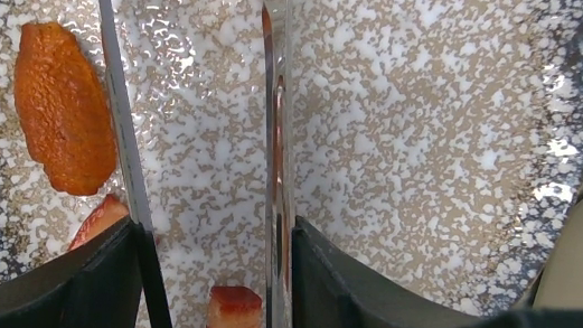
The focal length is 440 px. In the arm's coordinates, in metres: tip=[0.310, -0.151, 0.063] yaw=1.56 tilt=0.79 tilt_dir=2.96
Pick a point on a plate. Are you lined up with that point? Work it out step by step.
Plate: pixel (443, 77)
Spot straight below the gripper: (206, 201)
Gap right in the image ~ 0.107 m
Gap up in the image ~ 0.055 m
Image right, in the arm's axes = (cos(yaw), sin(yaw)) = (cos(1.56), sin(1.56)) = (0.011, 1.000)
Image up, in the arm's axes = (-sin(yaw), cos(yaw)) = (-1.000, 0.011)
Move = gap right * image right + gap up * image up = 0.107 * (0.011, 1.000) + 0.055 * (-1.000, 0.011) = (-0.054, 0.108) m
Goal = tip + move = (0.310, -0.151) + (-0.054, 0.108) = (0.256, -0.043) m
Distance to move = sqrt((-0.054)**2 + 0.108**2) = 0.121 m
Lined up (within 0.02 m)? 0.121 >= 0.02, so no
